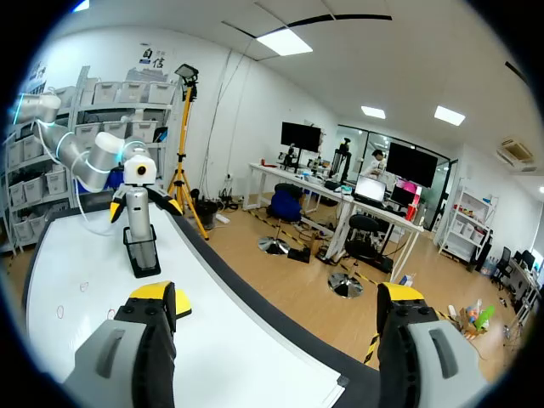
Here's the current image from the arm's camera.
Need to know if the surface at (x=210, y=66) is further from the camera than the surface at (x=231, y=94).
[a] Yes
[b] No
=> b
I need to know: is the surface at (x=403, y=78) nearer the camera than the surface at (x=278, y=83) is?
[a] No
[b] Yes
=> b
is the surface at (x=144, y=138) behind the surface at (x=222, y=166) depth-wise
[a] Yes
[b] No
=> b
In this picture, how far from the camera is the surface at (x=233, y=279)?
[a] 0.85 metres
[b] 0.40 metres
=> b
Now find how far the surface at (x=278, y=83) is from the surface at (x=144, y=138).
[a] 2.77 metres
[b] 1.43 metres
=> a
